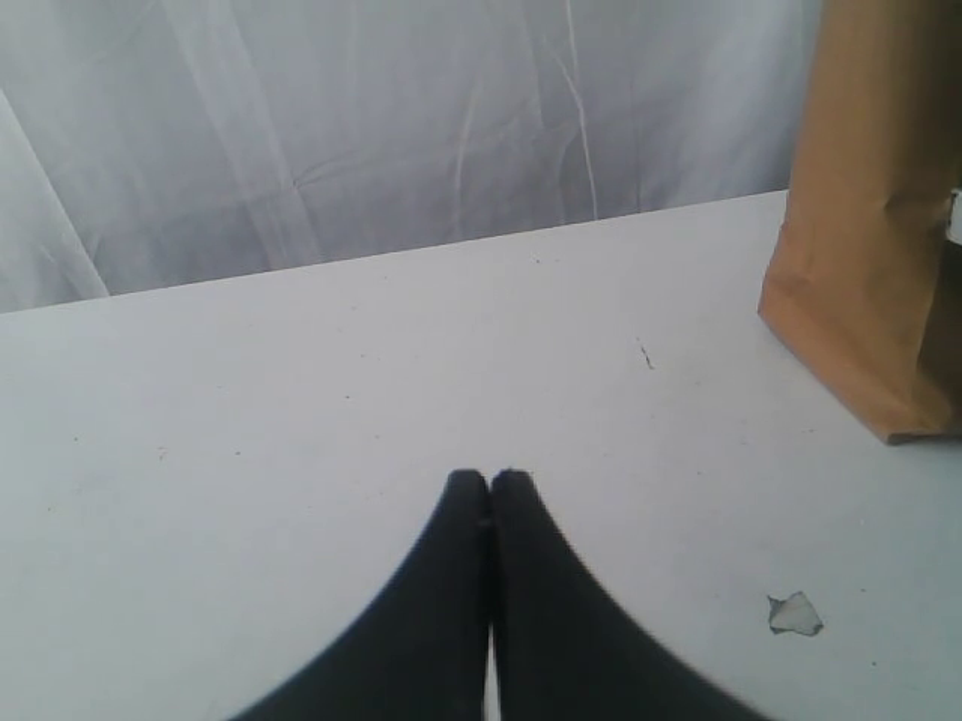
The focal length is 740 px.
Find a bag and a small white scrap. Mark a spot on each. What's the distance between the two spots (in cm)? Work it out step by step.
Bag: pixel (863, 281), depth ≈ 36.0 cm
Small white scrap: pixel (792, 615), depth ≈ 28.9 cm
Gap across the image ≈ 14.8 cm
Depth gap = 36.0 - 28.9 = 7.1 cm
Straight-line distance = sqrt(gap across the image^2 + depth gap^2) = sqrt(14.8^2 + 7.1^2) = 16.4 cm
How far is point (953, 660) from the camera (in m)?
0.262
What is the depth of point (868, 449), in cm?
36.6
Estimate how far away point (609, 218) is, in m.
0.761
